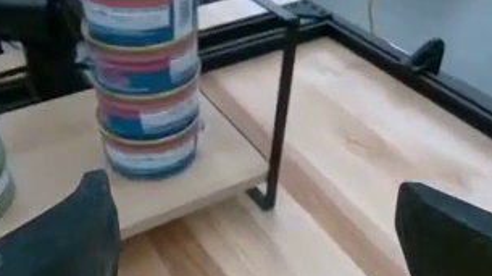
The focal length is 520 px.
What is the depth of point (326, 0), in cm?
305.2
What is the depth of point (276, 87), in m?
0.630
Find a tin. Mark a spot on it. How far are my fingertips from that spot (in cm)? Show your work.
Where the fingertips would meet: pixel (267, 204), depth ≈ 10.9 cm
Tin: pixel (136, 117), depth ≈ 38.9 cm
Ahead = object depth - fingertip depth = 38.9 - 10.9 = 28.0 cm
Right of the fingertips ≈ -7.0 cm
Down from the fingertips ≈ -1.7 cm
Distance = √(ahead² + right² + down²) = √(28.0² + (-7.0)² + (-1.7)²) = 28.9 cm
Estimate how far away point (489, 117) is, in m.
0.547
